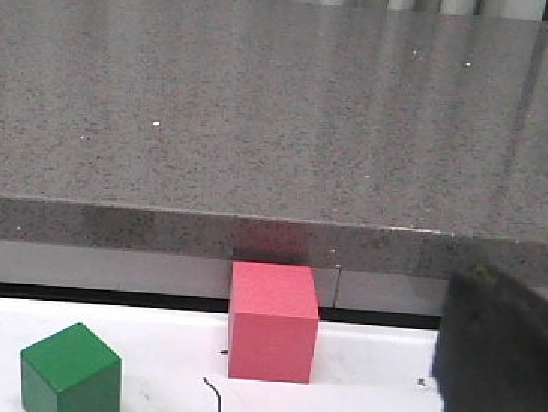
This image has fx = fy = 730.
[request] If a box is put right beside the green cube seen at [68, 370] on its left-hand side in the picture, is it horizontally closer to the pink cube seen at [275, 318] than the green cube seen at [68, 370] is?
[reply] no
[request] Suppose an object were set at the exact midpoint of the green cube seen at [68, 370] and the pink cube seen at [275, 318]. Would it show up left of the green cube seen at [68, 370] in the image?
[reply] no
